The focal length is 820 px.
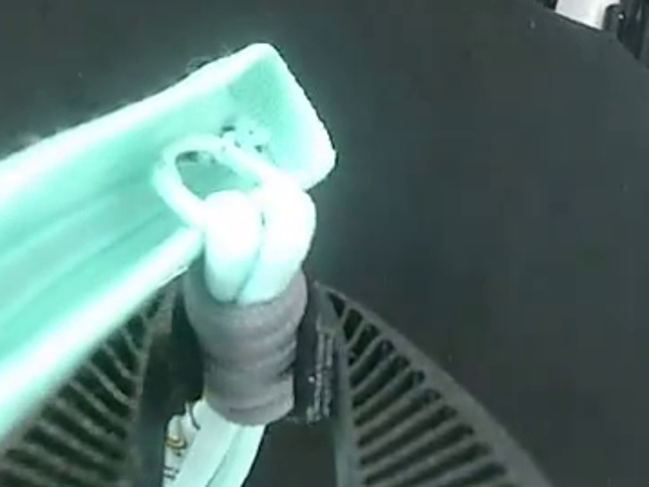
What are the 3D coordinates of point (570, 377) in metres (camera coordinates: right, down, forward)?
(0.098, 0.053, 0.333)

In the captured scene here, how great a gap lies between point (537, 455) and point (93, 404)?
25.0 cm

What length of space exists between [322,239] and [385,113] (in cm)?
6.6

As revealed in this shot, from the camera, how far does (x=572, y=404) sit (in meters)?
0.33

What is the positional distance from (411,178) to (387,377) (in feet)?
0.77

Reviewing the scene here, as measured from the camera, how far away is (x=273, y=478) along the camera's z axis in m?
0.28

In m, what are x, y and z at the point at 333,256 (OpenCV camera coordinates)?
(0.003, 0.005, 0.314)

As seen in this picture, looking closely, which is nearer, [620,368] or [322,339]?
[322,339]

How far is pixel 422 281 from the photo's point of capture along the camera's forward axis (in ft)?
1.06

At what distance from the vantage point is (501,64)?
0.37 m

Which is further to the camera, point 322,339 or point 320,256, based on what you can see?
point 320,256

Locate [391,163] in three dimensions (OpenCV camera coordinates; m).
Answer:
(0.027, -0.033, 0.336)

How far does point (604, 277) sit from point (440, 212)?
0.08 meters

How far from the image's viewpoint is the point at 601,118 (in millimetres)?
382

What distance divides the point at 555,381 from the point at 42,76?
22.9 centimetres

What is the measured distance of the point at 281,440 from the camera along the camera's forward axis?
0.29 metres

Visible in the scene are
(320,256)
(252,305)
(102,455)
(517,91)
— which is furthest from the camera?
(517,91)

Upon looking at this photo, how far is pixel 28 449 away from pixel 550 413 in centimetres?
26.6

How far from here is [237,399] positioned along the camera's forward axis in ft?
0.40

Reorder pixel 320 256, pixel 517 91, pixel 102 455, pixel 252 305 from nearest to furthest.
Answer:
1. pixel 102 455
2. pixel 252 305
3. pixel 320 256
4. pixel 517 91

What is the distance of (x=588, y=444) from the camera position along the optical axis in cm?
32.6

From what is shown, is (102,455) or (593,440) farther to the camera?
(593,440)

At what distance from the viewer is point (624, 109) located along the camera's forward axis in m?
0.39
